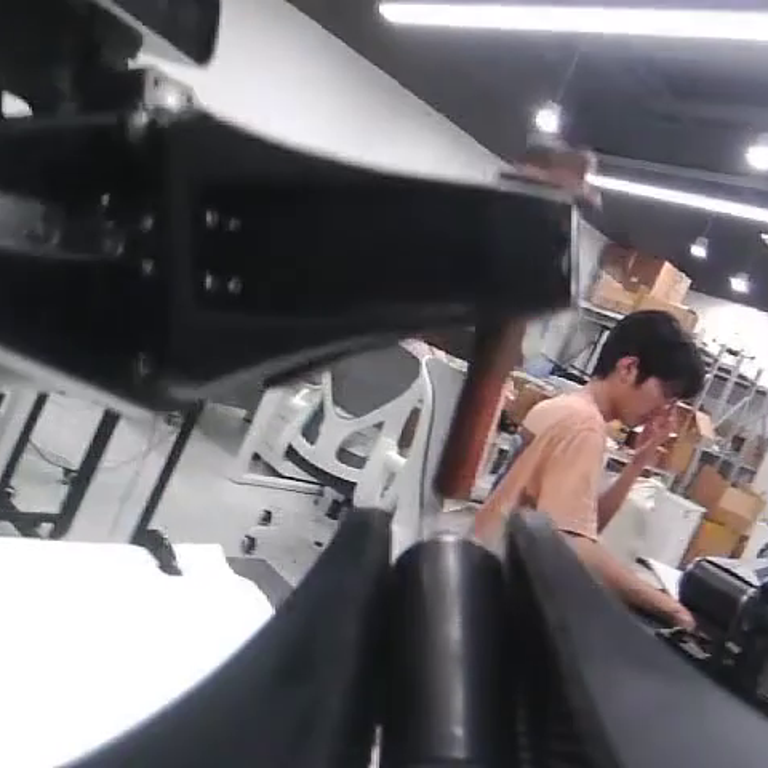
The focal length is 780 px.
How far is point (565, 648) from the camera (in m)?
0.080
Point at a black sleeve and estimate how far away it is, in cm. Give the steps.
Pixel: (450, 642)
Endpoints: (382, 654), (505, 649)
Apparent size = sqrt((505 - 382)^2 + (654 - 649)^2) = 123 px
Actual size ≈ 1.5 cm
Depth = focal length * actual size / apparent size = 780 * 1.5 / 123 = 9.5 cm
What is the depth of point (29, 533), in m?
2.338
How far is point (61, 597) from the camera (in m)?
0.687
